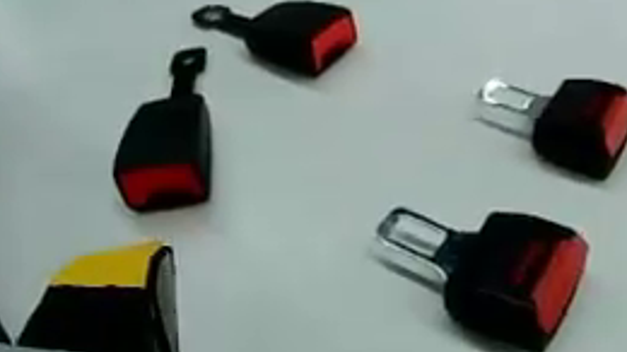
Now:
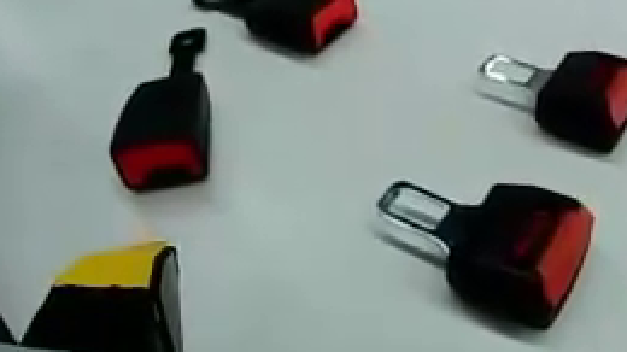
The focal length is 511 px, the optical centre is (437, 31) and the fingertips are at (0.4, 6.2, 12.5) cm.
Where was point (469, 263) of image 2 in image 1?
[465, 289]
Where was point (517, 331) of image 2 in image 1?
out of view
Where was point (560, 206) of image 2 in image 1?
[555, 235]
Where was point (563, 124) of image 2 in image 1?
[559, 151]
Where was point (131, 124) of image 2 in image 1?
[133, 145]
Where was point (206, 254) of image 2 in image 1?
[206, 274]
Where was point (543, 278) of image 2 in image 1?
[537, 306]
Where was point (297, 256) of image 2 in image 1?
[297, 279]
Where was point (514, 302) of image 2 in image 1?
[509, 328]
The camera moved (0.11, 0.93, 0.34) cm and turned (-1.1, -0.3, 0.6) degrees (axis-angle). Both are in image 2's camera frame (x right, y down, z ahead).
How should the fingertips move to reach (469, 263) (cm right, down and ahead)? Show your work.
Match in image 1: (465, 289)
Lens distortion: too large to triangulate
Depth by eye ~ 17.8 cm
Right of the camera ~ 1.2 cm
Down from the camera ~ 8.7 cm
Offset = (right, down, depth) - fingertips = (1.2, 8.7, 17.8) - (0.4, 6.2, 12.5) = (0.8, 2.5, 5.3) cm
Between the fingers? no
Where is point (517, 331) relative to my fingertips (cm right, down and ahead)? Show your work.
Match in image 1: out of view, so can't triangulate
Depth by eye ~ 17.2 cm
Right of the camera ~ 3.1 cm
Down from the camera ~ 11.7 cm
Offset = (right, down, depth) - fingertips = (3.1, 11.7, 17.2) - (0.4, 6.2, 12.5) = (2.7, 5.5, 4.7) cm
Between the fingers? no
